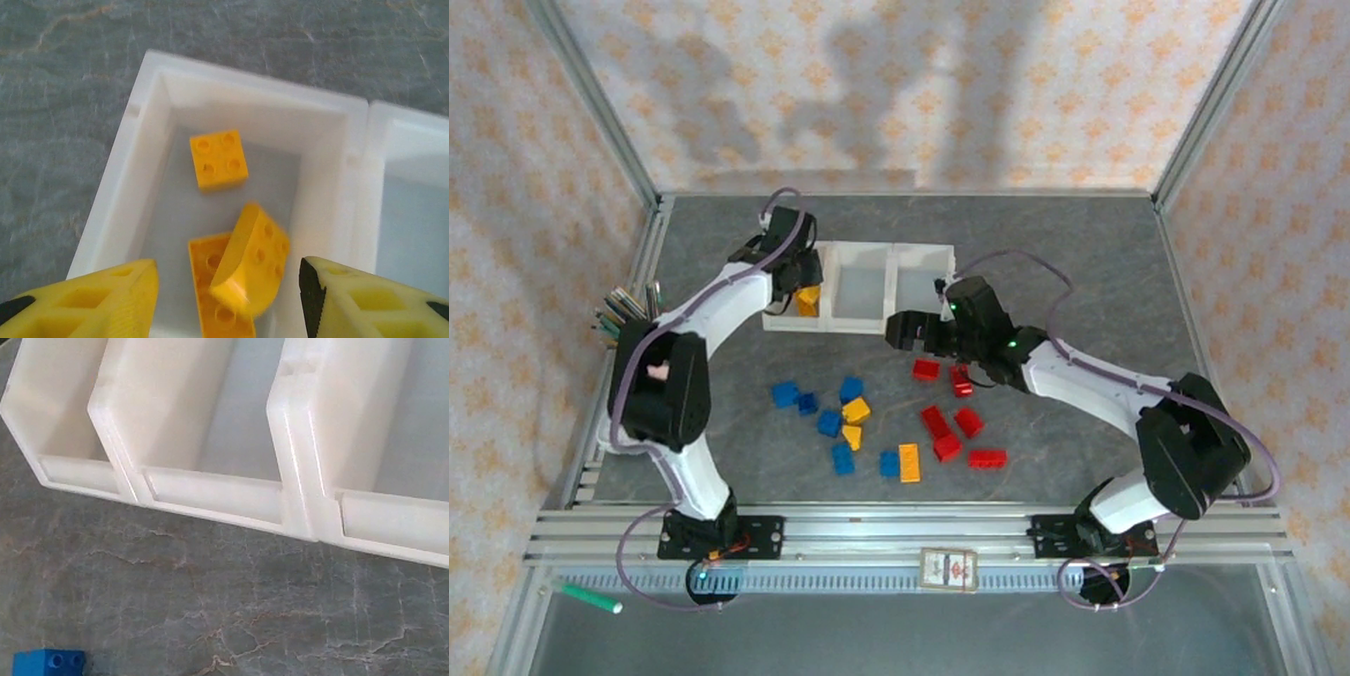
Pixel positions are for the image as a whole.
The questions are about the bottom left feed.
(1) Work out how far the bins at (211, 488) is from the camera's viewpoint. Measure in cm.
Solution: 23.1 cm.
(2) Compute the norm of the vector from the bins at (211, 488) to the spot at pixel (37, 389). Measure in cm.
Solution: 18.1 cm.
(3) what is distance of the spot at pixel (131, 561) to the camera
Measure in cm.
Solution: 31.5 cm.
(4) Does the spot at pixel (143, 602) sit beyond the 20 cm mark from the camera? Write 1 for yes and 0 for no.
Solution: 1
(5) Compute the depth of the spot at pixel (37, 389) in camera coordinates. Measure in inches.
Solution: 13.1 in.
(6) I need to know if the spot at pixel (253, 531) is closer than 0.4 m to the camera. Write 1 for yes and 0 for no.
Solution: 1
